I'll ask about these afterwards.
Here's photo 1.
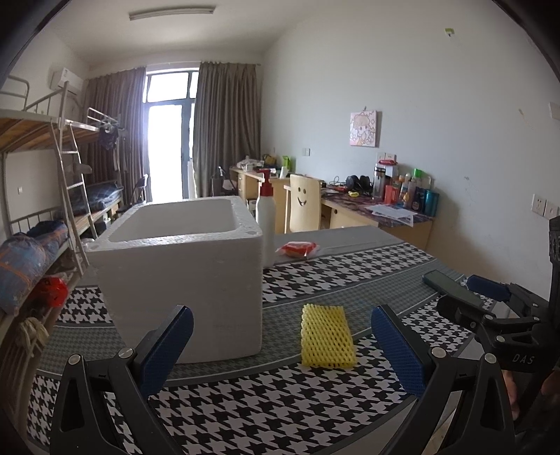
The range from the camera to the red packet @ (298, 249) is 493 mm.
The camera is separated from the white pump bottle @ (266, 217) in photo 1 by 411 mm.
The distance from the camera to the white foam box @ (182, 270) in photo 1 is 169 mm.
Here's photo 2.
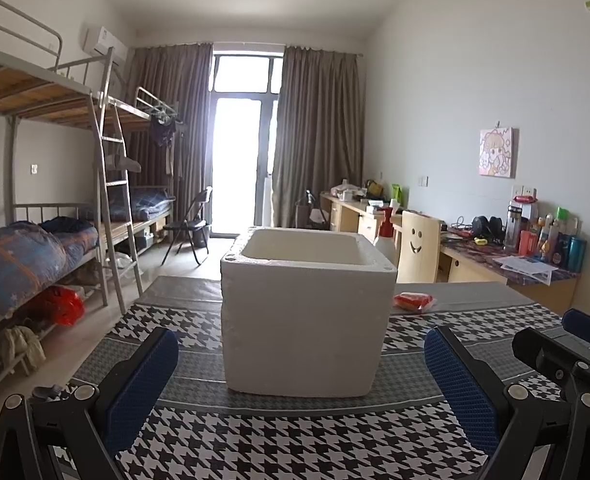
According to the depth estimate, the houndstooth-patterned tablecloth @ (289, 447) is 234 mm from the camera.
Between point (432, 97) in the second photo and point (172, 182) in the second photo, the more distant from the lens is point (172, 182) in the second photo.
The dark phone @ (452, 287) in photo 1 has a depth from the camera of 361 mm.
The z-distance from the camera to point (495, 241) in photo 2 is 1278 mm.
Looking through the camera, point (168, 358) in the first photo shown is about 73 mm away.
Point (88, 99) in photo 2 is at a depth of 1373 mm.
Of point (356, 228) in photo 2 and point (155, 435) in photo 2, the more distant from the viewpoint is point (356, 228) in photo 2.
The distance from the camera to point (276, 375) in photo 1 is 218 mm.
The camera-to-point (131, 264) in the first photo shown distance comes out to 151 mm.
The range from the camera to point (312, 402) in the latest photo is 302 mm.
